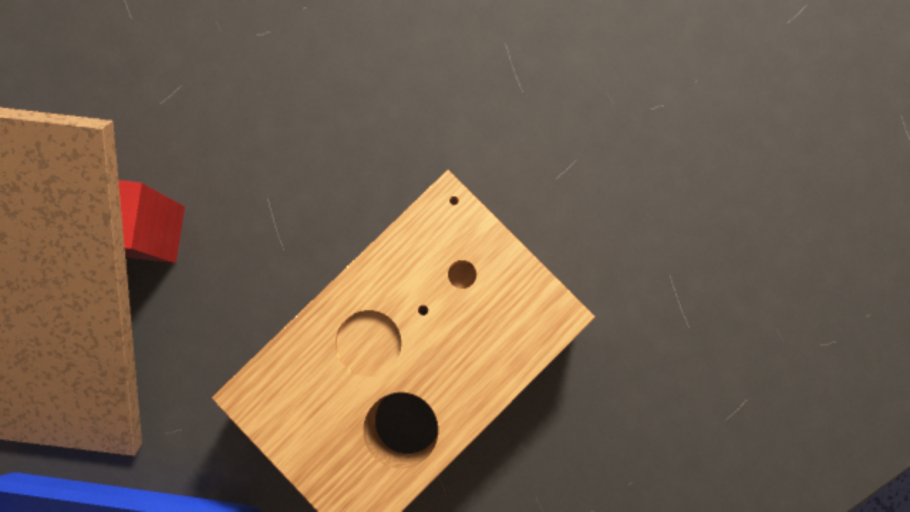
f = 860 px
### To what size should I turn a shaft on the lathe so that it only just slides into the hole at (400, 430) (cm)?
4.1 cm

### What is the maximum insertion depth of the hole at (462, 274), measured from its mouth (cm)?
1.6 cm

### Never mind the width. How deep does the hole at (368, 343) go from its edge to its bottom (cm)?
0.6 cm

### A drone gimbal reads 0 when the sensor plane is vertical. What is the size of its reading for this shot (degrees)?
83°

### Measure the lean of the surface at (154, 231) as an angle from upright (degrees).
0°

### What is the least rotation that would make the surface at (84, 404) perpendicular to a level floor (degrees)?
56°

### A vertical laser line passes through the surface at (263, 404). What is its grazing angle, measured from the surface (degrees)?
90°

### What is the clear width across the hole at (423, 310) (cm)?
0.6 cm

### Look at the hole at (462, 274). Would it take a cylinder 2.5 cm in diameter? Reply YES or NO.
NO

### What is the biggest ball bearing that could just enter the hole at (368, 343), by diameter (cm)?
3.6 cm

